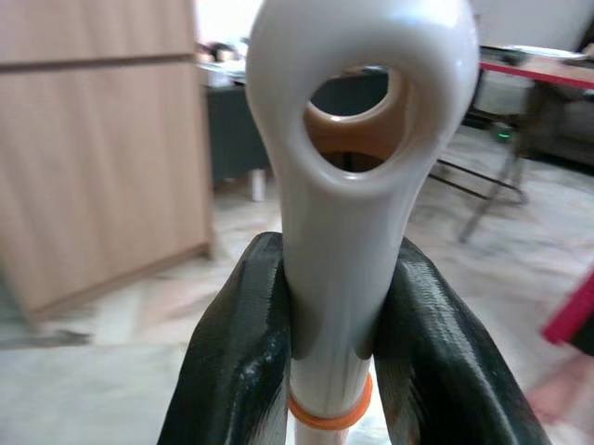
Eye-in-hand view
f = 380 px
Where along the depth axis is the spot at pixel x=429, y=28, counting from the camera? Roughly is fine. -> 6 centimeters, roughly.
Give the 3D distance separating the spot at pixel x=429, y=28 and the spot at pixel x=356, y=324. Roughly is fine. -> I'd say 5 centimeters.
Give me the range from the camera to the spot at pixel x=318, y=325. Roughly is fine. -> Close to 7 centimeters.
Report the depth value at the spot at pixel x=375, y=326. Roughly is fine. -> Around 8 centimeters.
